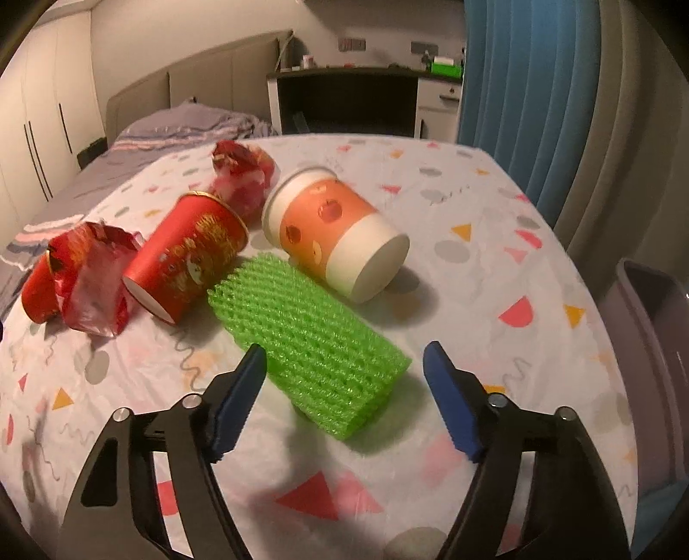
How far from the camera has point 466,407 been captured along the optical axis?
0.068 m

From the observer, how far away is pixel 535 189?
43.9 cm

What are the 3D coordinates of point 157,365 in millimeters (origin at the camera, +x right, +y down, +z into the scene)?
(-122, 54, 138)

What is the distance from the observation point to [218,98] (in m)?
1.240

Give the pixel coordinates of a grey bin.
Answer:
[650,345]

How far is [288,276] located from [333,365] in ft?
0.211

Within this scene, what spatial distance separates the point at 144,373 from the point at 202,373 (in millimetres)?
48

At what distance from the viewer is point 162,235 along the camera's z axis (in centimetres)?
14.7

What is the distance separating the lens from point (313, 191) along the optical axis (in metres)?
0.159

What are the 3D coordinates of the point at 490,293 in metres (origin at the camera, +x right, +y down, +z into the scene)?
(0.111, 0.008, 0.179)

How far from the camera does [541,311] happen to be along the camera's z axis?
164 mm

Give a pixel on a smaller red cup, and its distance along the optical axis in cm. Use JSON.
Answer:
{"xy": [185, 254], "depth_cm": 14.7}

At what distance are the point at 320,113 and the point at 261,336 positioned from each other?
5.040 feet

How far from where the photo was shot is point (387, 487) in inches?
3.79

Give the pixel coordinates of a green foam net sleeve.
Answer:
[315,340]

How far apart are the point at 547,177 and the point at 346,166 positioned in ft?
1.318

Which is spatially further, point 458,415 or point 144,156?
point 144,156

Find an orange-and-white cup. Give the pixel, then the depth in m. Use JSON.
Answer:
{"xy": [332, 233], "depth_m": 0.148}

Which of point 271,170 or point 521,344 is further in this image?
point 271,170

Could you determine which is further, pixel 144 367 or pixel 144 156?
pixel 144 156

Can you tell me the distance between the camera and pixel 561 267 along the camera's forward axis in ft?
0.652
